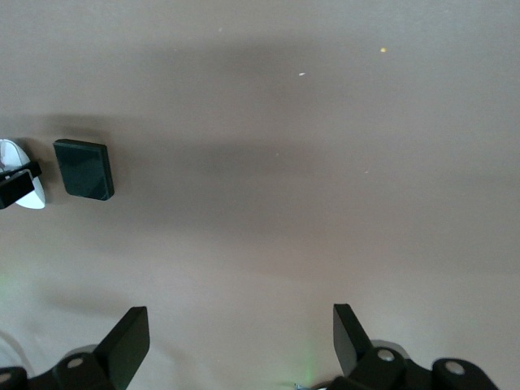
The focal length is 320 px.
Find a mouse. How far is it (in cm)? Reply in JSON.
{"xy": [37, 198], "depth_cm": 47.9}
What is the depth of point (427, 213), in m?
0.39
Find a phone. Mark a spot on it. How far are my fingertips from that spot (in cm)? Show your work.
Where the fingertips would meet: pixel (241, 310), depth ≈ 16.4 cm
Phone: pixel (83, 170), depth ≈ 44.2 cm
Forward = object depth - fingertip depth = 44.2 - 16.4 = 27.8 cm
Right of the fingertips ≈ -24.2 cm
Down from the fingertips ≈ -9.7 cm
Distance = √(forward² + right² + down²) = √(27.8² + (-24.2)² + (-9.7)²) = 38.1 cm
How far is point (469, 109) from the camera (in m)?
0.32
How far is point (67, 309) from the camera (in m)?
0.64
